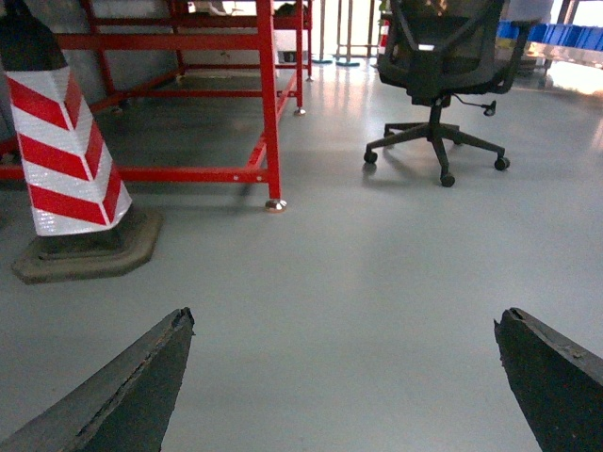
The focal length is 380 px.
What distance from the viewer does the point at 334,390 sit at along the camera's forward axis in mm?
766

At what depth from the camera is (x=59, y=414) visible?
0.221 ft

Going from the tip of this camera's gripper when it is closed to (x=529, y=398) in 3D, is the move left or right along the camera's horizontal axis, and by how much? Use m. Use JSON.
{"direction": "right", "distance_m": 0.043}

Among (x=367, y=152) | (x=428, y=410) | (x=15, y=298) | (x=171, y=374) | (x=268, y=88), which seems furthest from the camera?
(x=367, y=152)

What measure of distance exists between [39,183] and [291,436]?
2.955ft

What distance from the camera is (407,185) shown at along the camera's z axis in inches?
63.54

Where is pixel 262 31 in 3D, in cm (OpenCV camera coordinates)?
(-12.3, -58.7, 107.8)

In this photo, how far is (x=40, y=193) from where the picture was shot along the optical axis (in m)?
1.011

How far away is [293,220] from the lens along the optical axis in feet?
4.417

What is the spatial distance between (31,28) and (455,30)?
135.6 cm

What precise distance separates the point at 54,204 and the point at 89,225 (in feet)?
0.333

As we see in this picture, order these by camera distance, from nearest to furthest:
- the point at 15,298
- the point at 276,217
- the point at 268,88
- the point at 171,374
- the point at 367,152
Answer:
the point at 171,374, the point at 15,298, the point at 268,88, the point at 276,217, the point at 367,152

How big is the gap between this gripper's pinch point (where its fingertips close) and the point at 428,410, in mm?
735

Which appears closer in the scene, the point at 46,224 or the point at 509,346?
the point at 509,346

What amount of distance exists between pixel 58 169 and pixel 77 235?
0.192 m

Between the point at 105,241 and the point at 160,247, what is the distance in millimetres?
161

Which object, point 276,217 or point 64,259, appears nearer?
point 64,259

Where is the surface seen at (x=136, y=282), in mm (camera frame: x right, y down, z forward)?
(-468, 125, 1050)

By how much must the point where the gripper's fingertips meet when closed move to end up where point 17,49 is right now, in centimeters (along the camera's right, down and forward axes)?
(-67.5, -45.9, 77.9)

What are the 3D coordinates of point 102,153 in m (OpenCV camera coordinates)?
(-0.593, -0.242, 1.106)

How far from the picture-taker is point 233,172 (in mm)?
1347

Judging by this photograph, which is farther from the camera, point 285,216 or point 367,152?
point 367,152

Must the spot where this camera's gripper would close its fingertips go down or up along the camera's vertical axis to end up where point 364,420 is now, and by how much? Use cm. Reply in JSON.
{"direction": "down", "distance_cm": 32.3}

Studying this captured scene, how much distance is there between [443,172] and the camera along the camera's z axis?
1.601 metres

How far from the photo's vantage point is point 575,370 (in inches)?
2.88

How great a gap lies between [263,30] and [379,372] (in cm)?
95.9

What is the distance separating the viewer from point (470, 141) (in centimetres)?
180.0
